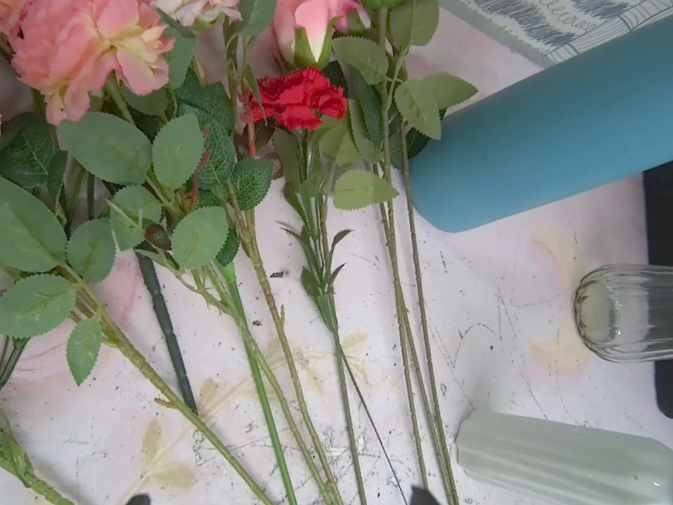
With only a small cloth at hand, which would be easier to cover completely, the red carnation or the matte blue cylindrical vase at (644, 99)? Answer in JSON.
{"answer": "the red carnation"}
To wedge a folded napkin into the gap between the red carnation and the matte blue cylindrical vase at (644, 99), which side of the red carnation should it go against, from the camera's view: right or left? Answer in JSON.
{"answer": "right"}
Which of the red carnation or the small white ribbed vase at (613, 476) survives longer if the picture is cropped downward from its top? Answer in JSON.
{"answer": "the small white ribbed vase"}
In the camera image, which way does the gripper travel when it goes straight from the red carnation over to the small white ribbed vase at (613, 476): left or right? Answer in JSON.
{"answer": "right"}
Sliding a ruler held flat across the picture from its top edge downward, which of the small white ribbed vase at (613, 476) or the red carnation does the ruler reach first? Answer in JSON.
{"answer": "the red carnation"}
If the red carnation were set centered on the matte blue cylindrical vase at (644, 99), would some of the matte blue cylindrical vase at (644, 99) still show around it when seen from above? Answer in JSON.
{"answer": "yes"}
